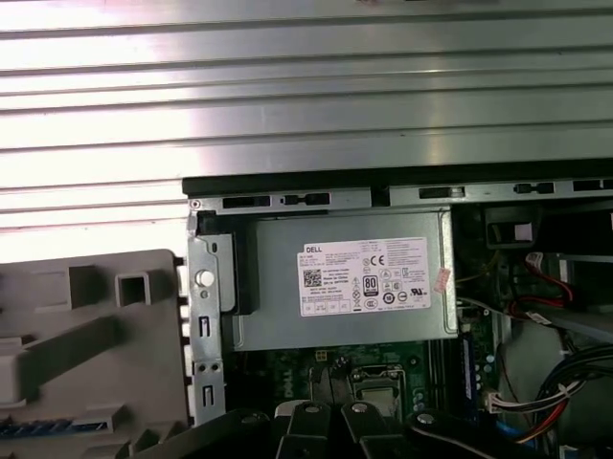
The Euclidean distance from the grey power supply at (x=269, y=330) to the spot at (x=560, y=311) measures 236mm.
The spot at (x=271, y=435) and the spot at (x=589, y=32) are 501mm apart.
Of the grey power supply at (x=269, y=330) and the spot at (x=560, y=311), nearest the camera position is the grey power supply at (x=269, y=330).
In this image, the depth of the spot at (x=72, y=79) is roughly 382mm.
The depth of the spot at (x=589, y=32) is 395mm.
